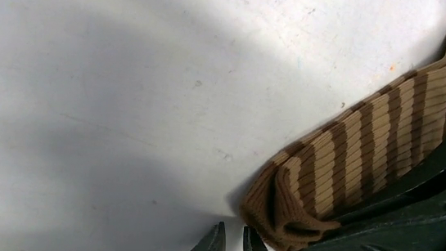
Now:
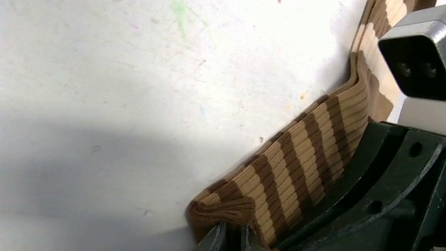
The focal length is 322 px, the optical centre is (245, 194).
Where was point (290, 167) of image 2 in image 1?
[363, 139]
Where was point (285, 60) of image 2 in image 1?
[387, 23]
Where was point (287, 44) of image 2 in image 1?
[394, 6]
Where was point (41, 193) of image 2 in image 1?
[141, 119]
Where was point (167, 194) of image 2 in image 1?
[247, 143]
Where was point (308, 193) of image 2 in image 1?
[372, 169]
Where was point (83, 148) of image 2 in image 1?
[186, 81]
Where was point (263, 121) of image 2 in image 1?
[349, 86]
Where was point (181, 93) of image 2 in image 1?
[284, 41]
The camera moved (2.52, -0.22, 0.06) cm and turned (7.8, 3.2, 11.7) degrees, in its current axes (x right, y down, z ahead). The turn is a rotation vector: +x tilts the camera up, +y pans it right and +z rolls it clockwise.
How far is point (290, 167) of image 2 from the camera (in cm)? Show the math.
In image 1: (363, 139)
Lens distortion: small
With the camera's turn undone = (363, 139) rotated by (-7.8, -3.2, -11.7) degrees = (333, 164)
Parallax in x = 333 - 290 = 43 px
Pixels from centre = 333 - 245 = 88 px
Depth = (focal length · move right - pixels from centre · move ahead) / parallax = (322 · 2.52 - 88 · 0.06) / 43 = (811.44 - 5.28) / 43 = 806.16 / 43 = 18.7 cm
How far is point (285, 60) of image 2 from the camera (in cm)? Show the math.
In image 1: (387, 23)
Lens distortion: small
With the camera's turn undone = (387, 23) rotated by (-7.8, -3.2, -11.7) degrees = (328, 57)
Parallax in x = 328 - 285 = 43 px
Pixels from centre = 328 - 245 = 83 px
Depth = (focal length · move right - pixels from centre · move ahead) / parallax = (322 · 2.52 - 83 · 0.06) / 43 = (811.44 - 4.98) / 43 = 806.46 / 43 = 18.8 cm
